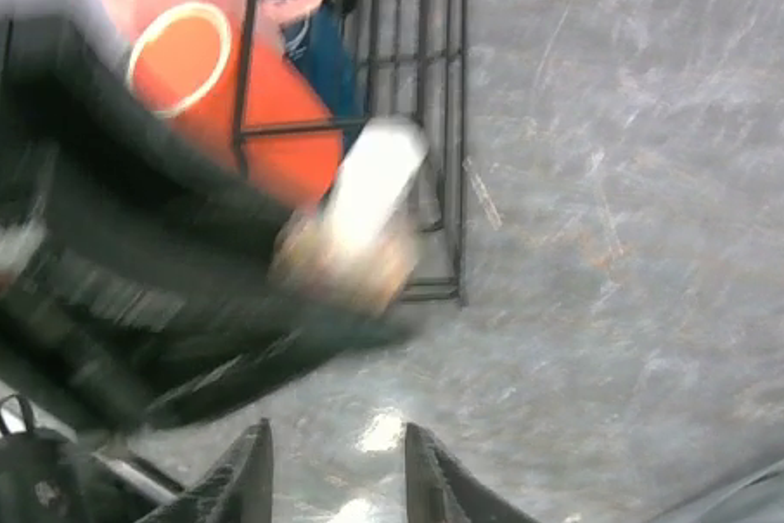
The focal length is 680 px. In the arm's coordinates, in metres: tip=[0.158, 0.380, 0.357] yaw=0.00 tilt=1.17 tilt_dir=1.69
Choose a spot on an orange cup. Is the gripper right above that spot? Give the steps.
Orange cup: pixel (184, 68)
Where the gripper would land: (471, 512)
Gap right in the picture ~ -0.099 m
Gap up in the picture ~ 0.190 m
Picture right, in the arm's axes = (cos(yaw), sin(yaw)) = (cos(0.00), sin(0.00)) = (1.000, 0.000)
Picture up, in the arm's axes = (-sin(yaw), cos(yaw)) = (0.000, 1.000)
Move = gap right * picture right + gap up * picture up = -0.099 * (1.000, 0.000) + 0.190 * (0.000, 1.000) = (-0.099, 0.190) m
New position = tip + move = (0.158, 0.380) + (-0.099, 0.190) = (0.059, 0.570) m
Length of the move = sqrt((-0.099)**2 + 0.190**2) = 0.214 m
Lined up (within 0.02 m)? 0.214 >= 0.02, so no
